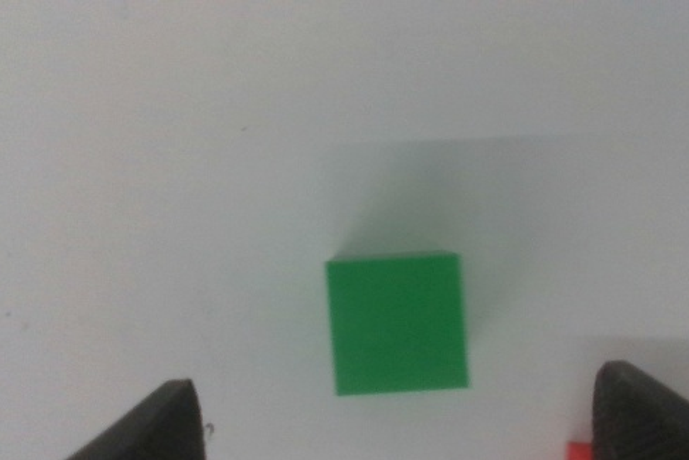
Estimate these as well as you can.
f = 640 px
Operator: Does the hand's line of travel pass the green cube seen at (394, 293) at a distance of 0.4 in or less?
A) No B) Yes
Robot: A)
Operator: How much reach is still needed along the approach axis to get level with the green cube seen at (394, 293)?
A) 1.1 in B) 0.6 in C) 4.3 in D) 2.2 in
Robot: C)
